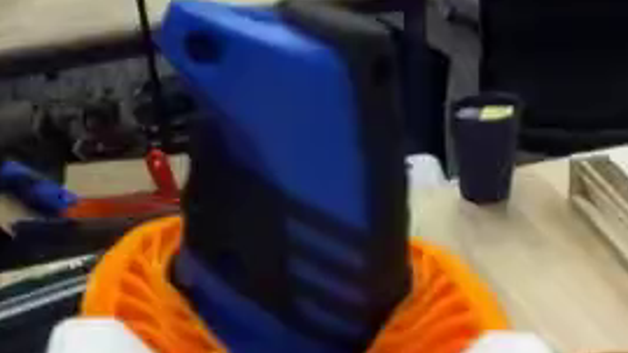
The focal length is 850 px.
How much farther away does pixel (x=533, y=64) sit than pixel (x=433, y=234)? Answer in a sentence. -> The camera's distance to pixel (x=533, y=64) is greater than its distance to pixel (x=433, y=234) by 0.9m.
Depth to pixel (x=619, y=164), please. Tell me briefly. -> Pixel (x=619, y=164) has a depth from the camera of 0.9m.
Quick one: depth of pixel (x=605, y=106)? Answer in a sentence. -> The distance from the camera to pixel (x=605, y=106) comes out to 1.9m.
